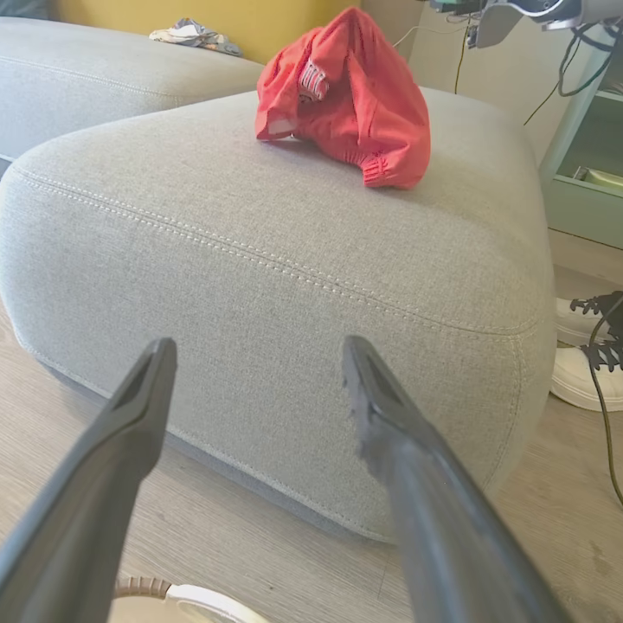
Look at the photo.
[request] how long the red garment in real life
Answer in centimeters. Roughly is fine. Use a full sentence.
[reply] Physically, the red garment is about 16 cm in length.
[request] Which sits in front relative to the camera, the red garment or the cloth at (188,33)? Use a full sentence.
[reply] In the depth comparison of the red garment and the cloth at (188,33), the closer one is the red garment.
